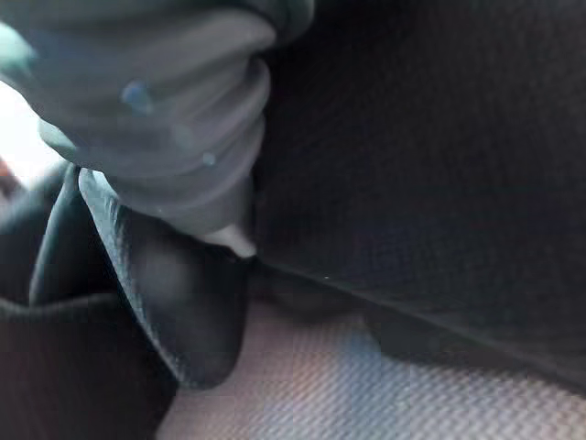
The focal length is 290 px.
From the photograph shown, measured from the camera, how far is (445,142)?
6.6 centimetres

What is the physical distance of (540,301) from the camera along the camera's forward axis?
0.178 ft

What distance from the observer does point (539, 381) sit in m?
0.064

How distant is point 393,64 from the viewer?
0.218 feet

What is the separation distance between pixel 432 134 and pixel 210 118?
0.050 metres

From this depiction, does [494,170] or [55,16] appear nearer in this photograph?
[55,16]

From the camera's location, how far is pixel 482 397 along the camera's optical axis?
6.9cm

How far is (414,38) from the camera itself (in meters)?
0.063

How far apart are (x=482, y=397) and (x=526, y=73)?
0.071 m

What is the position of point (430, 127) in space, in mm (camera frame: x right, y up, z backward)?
(34, 24, -67)

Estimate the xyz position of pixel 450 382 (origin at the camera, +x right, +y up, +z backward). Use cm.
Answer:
(4.1, -3.7, -7.2)

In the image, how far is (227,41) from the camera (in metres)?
0.049

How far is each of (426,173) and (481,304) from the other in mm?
30

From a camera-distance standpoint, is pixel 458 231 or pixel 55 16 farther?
pixel 458 231

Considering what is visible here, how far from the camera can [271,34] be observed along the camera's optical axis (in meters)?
0.054

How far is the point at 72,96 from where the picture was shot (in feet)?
0.177

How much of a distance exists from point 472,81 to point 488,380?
0.067 m

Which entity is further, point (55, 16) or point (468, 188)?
point (468, 188)

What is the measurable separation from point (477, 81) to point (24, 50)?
0.081 metres

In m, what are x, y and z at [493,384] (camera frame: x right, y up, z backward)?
(0.049, -0.036, -0.067)
